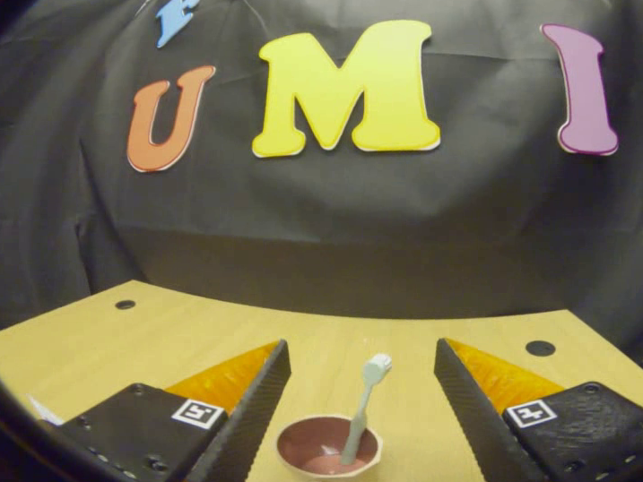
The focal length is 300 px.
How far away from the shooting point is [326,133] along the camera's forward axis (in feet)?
1.603

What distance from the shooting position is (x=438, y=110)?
1.353ft

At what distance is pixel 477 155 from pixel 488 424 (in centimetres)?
45.7

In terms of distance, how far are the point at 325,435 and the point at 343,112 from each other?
0.537m

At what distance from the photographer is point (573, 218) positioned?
368 mm

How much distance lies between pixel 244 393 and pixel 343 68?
0.573 metres

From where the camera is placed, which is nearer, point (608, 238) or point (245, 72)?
point (608, 238)

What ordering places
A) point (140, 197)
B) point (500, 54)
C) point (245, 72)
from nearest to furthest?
1. point (500, 54)
2. point (245, 72)
3. point (140, 197)

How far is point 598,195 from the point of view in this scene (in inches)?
13.11

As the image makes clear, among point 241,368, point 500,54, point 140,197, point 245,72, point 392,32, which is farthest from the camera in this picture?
point 140,197

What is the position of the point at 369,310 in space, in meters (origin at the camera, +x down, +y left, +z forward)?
(0.157, -0.092, 0.546)

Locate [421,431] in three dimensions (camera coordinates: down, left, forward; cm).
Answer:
(25.3, -10.1, 24.5)

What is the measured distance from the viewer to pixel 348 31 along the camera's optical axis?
1.438 feet

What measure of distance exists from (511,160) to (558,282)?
0.297 m

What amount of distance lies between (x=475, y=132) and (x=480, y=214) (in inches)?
6.35

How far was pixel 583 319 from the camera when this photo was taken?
41.0 centimetres

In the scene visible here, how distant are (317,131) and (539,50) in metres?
0.475

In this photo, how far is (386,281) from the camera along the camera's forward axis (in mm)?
515

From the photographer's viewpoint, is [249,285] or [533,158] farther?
[249,285]

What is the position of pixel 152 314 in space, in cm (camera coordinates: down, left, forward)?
(18.9, 38.1, 53.9)

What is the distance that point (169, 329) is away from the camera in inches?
19.27

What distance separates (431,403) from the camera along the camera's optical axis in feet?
0.957

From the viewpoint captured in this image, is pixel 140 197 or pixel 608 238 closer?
pixel 608 238
